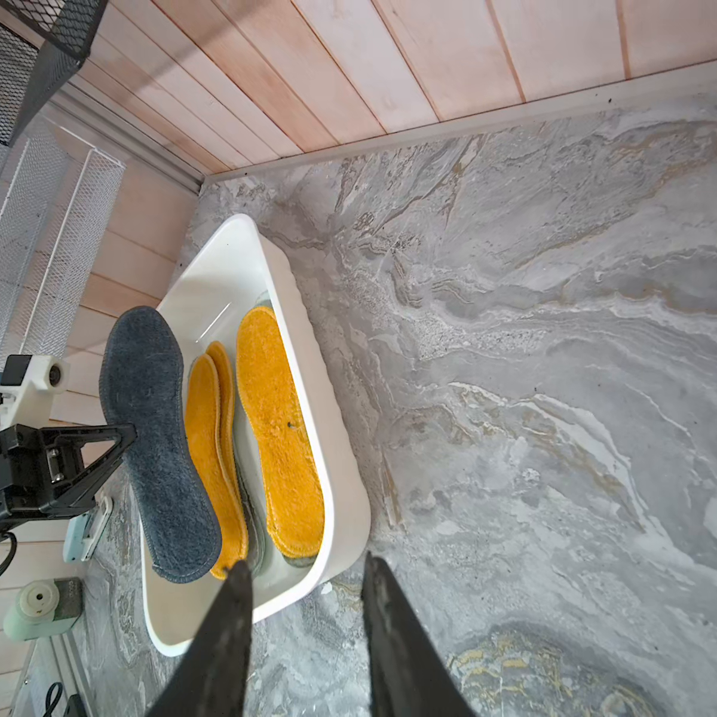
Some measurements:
Hey, is the yellow insole at pixel (269, 397) within 10 cm of your fingertips right now? Return a boolean.
False
